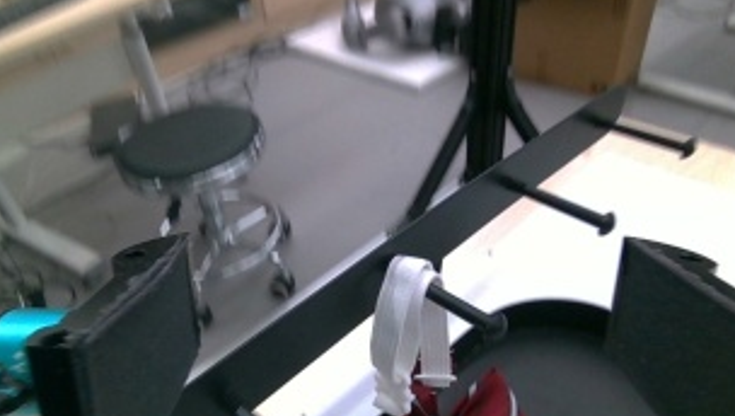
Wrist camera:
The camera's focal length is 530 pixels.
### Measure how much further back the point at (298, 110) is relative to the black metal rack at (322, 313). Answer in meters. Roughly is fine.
2.0 m

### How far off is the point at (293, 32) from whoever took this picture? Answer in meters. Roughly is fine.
2.7 m

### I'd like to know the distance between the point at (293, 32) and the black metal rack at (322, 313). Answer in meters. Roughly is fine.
2.8 m

